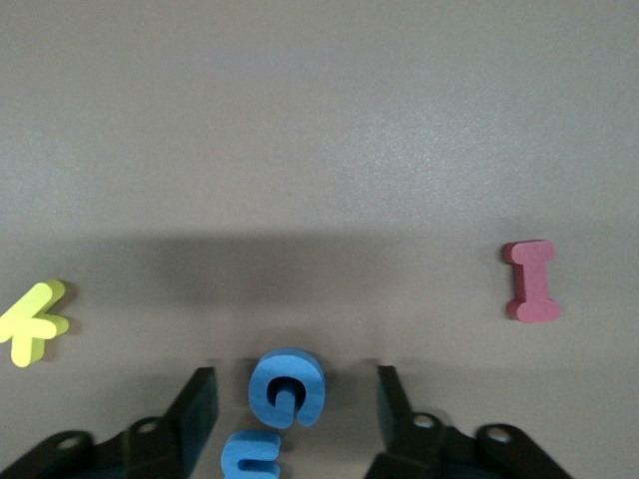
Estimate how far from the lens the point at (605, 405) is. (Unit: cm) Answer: About 15.8 cm
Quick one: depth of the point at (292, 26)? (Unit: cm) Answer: About 15.1 cm
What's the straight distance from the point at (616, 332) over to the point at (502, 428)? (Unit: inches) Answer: About 3.5 in
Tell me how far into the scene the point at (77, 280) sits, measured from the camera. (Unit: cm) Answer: About 16.2 cm
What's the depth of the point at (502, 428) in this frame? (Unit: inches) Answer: About 4.1 in
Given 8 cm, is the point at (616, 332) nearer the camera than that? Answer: No
